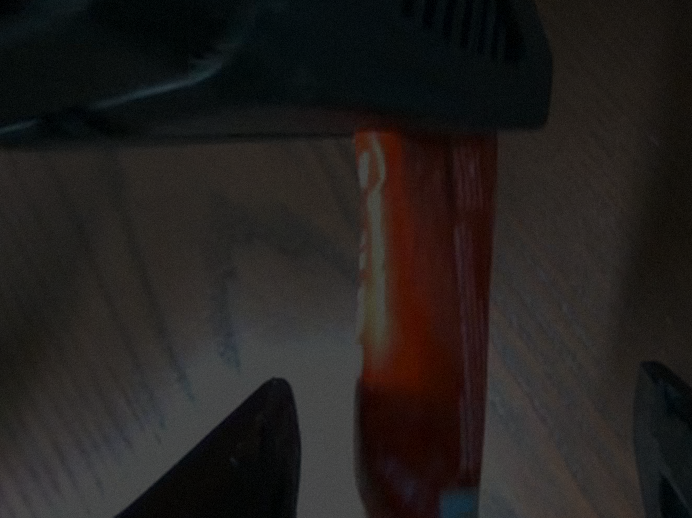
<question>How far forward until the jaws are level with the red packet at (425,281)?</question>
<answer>0.009 m</answer>
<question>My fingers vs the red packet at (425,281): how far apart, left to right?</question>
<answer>Left: 0.003 m</answer>
